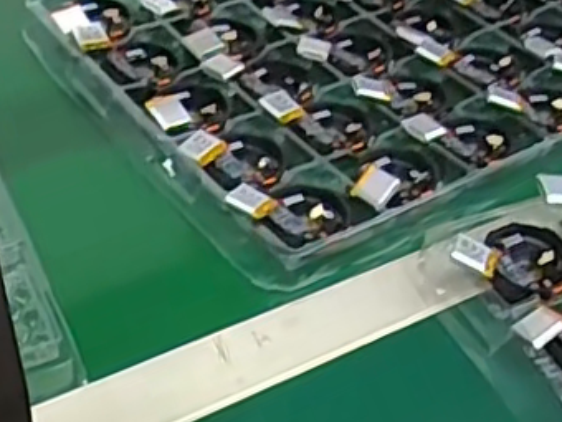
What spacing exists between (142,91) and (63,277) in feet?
0.432

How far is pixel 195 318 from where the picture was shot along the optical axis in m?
0.607

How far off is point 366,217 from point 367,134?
0.081m

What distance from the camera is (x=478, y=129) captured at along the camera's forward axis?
0.607 metres

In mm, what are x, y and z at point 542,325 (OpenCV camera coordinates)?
(129, 57, 461)

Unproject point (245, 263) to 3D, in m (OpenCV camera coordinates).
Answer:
(-0.020, 0.029, 0.502)

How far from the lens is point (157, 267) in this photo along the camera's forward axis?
23.95 inches

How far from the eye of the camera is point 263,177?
0.545 metres

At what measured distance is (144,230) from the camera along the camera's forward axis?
1.996ft

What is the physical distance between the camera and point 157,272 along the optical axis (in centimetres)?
60.9

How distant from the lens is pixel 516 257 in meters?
0.508

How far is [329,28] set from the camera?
690 mm

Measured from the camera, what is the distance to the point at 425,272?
1.631 ft

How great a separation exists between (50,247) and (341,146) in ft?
0.657

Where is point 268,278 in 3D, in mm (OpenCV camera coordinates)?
(-7, 37, 495)
